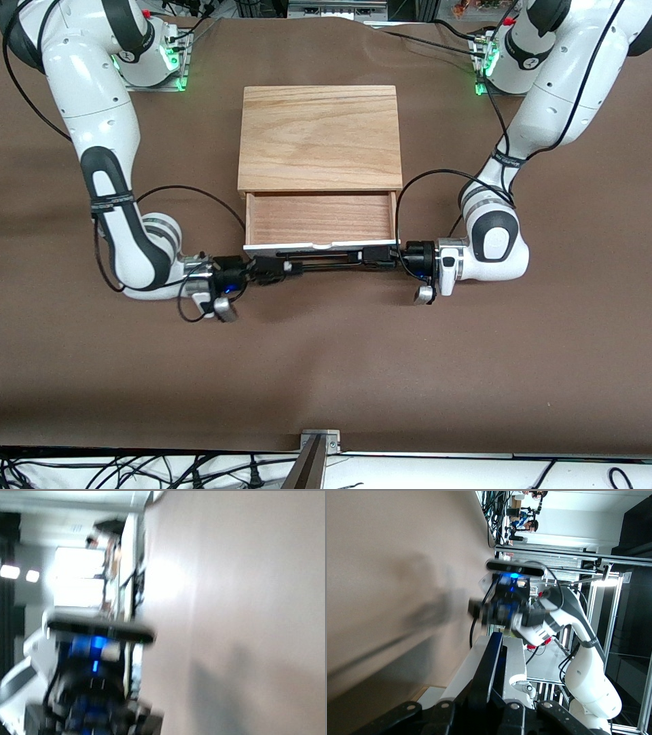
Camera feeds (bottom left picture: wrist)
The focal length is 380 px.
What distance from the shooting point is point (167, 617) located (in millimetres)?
883

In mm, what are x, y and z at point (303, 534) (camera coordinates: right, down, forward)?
(105, -58, 299)

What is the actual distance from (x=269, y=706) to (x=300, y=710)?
0.053m

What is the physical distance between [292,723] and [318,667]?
56 mm

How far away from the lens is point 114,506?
133.4 cm

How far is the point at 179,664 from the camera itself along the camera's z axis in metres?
0.715

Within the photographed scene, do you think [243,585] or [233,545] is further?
[233,545]

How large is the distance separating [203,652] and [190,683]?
9.3 centimetres

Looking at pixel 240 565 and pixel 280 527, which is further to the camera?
pixel 240 565

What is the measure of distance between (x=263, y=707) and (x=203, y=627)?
0.232 metres

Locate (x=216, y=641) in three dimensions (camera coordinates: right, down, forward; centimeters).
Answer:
(6.9, 3.8, 49.9)

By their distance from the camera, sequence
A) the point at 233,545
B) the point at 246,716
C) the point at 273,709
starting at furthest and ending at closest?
the point at 233,545, the point at 246,716, the point at 273,709

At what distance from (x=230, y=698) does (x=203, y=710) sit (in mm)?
116

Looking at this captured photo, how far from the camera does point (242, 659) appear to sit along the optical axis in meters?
0.401

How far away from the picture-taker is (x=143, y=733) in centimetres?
26.4

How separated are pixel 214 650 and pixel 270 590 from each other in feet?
0.562

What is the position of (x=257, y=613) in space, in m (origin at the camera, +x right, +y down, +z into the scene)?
(0.090, 0.001, 0.372)

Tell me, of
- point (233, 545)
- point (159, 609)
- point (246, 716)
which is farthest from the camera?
point (159, 609)

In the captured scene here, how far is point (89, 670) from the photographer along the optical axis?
11.79 inches

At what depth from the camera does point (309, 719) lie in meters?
0.267

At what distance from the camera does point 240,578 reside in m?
0.425

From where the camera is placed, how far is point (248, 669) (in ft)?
1.260

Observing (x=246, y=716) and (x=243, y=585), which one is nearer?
(x=246, y=716)
